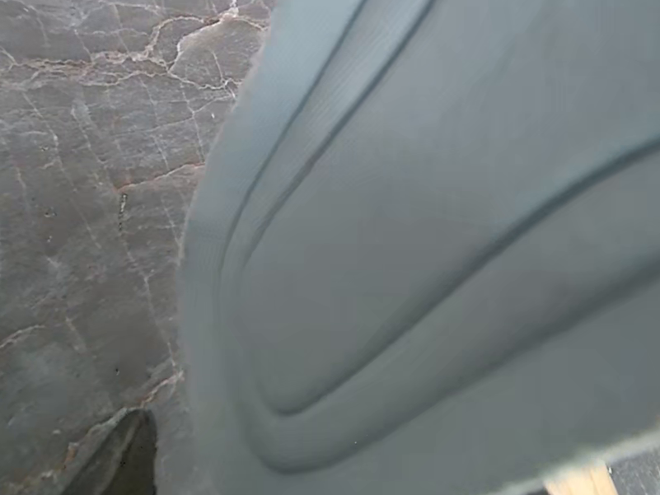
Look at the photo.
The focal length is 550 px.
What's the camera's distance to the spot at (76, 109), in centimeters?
It's roughly 14.6 centimeters from the lens.
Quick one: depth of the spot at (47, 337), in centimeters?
Maybe 12.8 centimeters.
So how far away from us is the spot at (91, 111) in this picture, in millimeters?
The depth is 148 millimeters.
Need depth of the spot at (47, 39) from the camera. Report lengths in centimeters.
That's 14.7 centimeters.
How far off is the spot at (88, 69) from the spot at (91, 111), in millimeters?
~13 millimeters
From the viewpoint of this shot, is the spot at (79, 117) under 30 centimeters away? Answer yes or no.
Yes
